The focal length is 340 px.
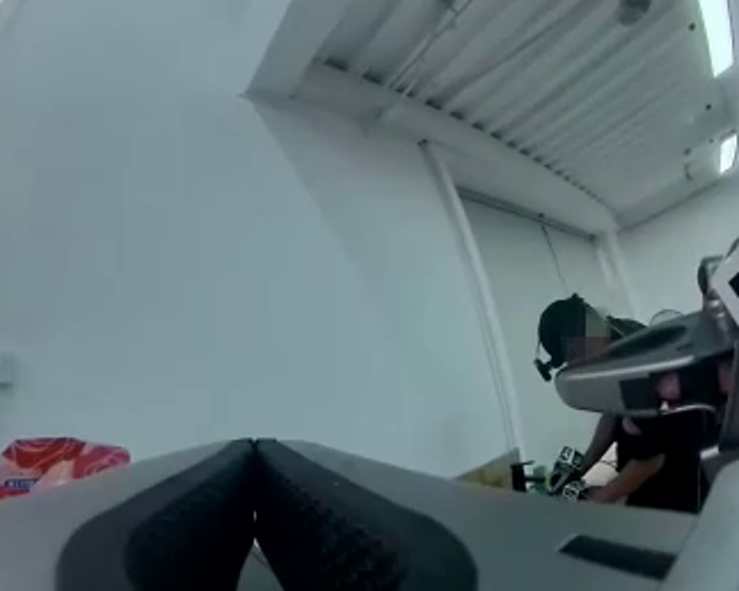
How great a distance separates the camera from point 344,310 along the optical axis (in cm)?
131.7

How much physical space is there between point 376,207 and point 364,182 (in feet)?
0.457

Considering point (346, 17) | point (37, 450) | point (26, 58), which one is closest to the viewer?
point (37, 450)

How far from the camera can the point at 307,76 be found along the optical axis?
1.539 metres

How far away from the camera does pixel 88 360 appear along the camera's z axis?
2.291 ft

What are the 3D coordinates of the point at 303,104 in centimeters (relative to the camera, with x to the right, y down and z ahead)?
(-28.4, -95.8, 157.5)

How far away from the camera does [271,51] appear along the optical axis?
3.958ft

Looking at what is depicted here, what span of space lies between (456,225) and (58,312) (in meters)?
1.980

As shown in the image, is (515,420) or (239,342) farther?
(515,420)

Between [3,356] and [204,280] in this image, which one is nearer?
[3,356]

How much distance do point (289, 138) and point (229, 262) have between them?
706 millimetres

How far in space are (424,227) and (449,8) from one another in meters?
1.142

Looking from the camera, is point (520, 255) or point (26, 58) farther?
point (520, 255)

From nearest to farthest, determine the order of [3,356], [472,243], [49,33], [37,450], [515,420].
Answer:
[37,450]
[3,356]
[49,33]
[515,420]
[472,243]

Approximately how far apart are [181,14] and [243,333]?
5.484 feet

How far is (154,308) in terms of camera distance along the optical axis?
2.813 feet

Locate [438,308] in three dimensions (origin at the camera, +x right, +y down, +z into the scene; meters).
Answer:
(0.325, 0.060, 1.710)

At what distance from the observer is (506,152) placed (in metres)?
2.742

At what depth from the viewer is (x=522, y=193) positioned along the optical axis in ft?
9.955

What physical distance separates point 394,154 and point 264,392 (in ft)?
4.901

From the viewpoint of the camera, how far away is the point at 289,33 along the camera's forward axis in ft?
3.798

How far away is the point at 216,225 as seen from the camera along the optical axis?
1.066 m

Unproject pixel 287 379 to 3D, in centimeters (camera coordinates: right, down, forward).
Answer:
(-25.3, 27.1, 107.7)
